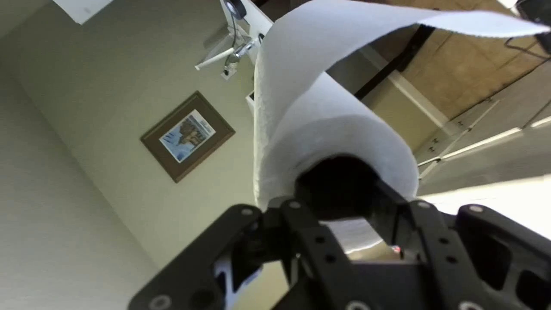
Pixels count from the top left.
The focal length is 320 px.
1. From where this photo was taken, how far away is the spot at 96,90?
The camera is 243.6 cm from the spot at 96,90.
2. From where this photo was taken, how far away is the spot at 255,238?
The camera is 11.9 cm from the spot at 255,238.
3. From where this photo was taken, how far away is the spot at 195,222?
The camera is 225.0 cm from the spot at 195,222.
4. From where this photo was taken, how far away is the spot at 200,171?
The camera is 230.8 cm from the spot at 200,171.
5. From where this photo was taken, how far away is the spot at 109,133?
The camera is 237.5 cm from the spot at 109,133.
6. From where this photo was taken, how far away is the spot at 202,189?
The camera is 228.6 cm from the spot at 202,189.
